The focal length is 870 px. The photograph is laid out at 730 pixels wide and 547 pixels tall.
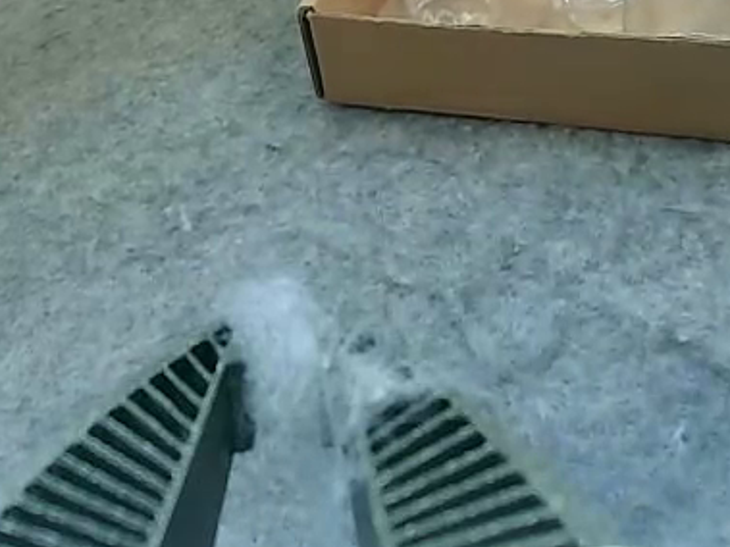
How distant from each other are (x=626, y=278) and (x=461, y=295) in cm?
4.6

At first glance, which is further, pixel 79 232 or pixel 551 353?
pixel 79 232

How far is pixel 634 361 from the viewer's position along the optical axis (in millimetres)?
236

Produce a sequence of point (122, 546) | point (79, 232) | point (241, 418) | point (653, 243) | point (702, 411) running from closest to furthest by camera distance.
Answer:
point (122, 546)
point (241, 418)
point (702, 411)
point (653, 243)
point (79, 232)

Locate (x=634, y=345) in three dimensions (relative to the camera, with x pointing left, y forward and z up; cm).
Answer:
(-7.0, 23.8, -1.8)

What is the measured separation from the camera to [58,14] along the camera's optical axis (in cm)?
40.5

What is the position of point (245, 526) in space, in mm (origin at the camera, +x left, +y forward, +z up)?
(30, 220, -63)

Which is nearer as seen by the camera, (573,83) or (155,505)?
(155,505)

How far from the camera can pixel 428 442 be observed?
10.3 centimetres

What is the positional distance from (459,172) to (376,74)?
1.84 inches

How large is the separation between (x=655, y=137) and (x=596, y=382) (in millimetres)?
96

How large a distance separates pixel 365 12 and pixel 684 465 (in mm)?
204

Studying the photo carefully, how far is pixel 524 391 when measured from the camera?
9.21 inches

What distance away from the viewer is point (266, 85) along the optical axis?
339 millimetres

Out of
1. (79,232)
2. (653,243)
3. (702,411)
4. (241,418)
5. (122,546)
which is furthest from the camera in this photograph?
(79,232)

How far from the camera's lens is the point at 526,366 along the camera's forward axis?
239 mm

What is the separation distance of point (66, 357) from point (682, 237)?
0.609 ft

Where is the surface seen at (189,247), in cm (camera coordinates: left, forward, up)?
(5.8, 28.6, 0.8)

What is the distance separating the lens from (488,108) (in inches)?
11.77

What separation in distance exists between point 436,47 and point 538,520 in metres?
0.216

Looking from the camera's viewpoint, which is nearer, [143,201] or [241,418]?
[241,418]

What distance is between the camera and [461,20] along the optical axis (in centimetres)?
34.3

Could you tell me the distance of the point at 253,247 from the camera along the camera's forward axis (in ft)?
0.926
